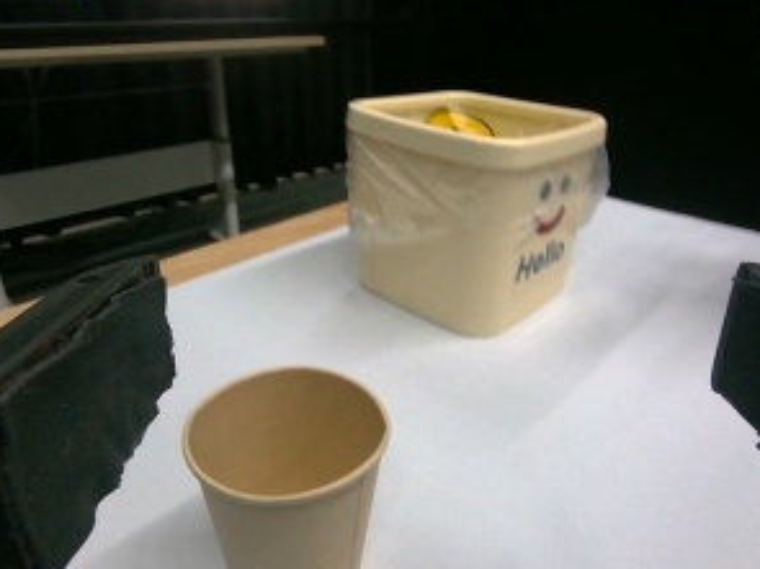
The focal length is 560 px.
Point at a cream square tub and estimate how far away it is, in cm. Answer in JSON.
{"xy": [475, 204], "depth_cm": 36.8}
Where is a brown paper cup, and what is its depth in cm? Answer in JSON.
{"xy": [287, 475], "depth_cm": 25.7}
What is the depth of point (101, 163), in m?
1.851
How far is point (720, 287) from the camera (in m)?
0.501
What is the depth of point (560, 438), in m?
0.320
